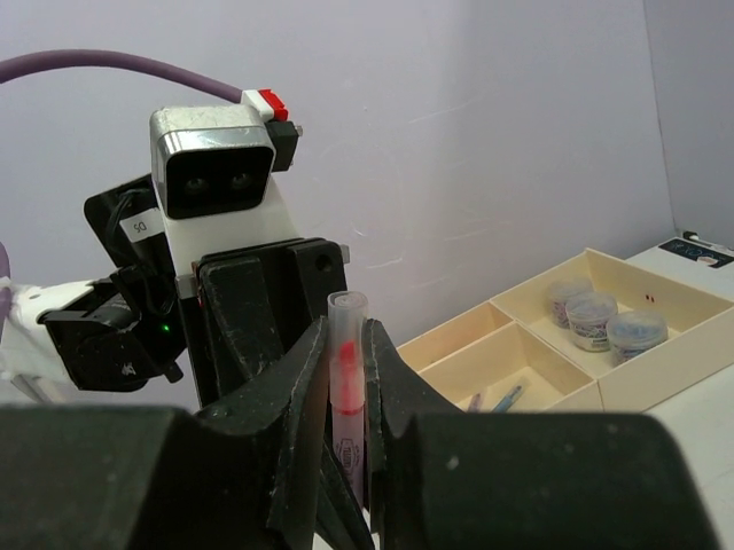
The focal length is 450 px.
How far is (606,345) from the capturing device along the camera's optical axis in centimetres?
54.8

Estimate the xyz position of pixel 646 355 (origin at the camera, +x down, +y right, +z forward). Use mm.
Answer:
(72, 272, 434)

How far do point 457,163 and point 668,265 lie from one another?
0.349 metres

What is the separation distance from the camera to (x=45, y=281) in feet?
2.027

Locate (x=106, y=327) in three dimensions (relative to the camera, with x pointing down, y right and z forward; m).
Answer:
(0.027, -0.156, 0.266)

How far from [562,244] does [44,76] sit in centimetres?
76.3

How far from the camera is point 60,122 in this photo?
0.556 metres

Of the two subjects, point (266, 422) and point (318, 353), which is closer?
point (266, 422)

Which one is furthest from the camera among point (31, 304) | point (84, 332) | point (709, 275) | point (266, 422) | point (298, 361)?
point (709, 275)

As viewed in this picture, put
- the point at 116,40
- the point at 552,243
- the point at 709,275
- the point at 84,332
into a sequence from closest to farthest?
the point at 84,332 < the point at 116,40 < the point at 709,275 < the point at 552,243

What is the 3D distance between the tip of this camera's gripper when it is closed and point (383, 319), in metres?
0.594

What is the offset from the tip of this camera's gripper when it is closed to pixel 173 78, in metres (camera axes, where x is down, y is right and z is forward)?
(-0.116, -0.088, 0.068)

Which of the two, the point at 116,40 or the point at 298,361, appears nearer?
the point at 298,361

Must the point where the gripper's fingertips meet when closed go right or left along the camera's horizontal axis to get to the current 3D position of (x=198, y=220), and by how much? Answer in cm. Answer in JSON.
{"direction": "left", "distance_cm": 6.6}

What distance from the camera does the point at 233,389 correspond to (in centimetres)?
18.5

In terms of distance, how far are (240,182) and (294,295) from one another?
0.053m

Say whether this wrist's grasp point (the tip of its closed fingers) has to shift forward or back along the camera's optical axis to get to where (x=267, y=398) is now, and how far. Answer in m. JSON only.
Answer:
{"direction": "back", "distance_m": 0.066}

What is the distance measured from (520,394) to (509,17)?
50.6 cm

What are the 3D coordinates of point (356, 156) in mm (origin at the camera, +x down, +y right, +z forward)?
(-181, -16, 647)

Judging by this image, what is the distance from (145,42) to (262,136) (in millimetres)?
512

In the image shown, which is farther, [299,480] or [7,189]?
[7,189]

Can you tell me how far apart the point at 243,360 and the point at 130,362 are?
0.480 feet

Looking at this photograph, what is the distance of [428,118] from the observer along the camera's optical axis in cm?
64.3

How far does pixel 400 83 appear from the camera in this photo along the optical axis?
0.621m

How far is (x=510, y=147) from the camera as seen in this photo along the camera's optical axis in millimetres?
673

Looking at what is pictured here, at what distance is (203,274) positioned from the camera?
0.564 ft

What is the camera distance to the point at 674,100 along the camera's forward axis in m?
0.650
